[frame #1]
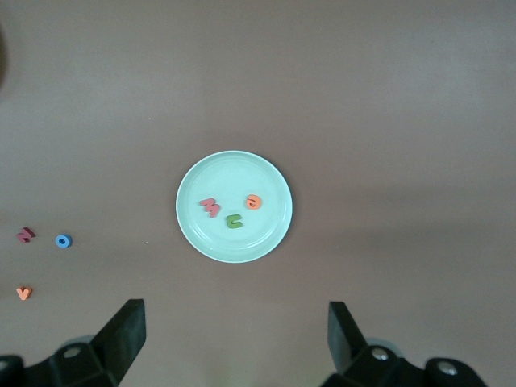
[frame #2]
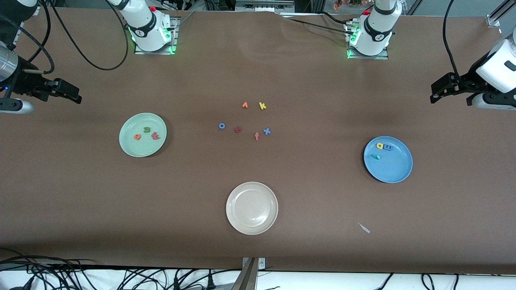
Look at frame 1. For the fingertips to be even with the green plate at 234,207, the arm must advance 391 millimetres.
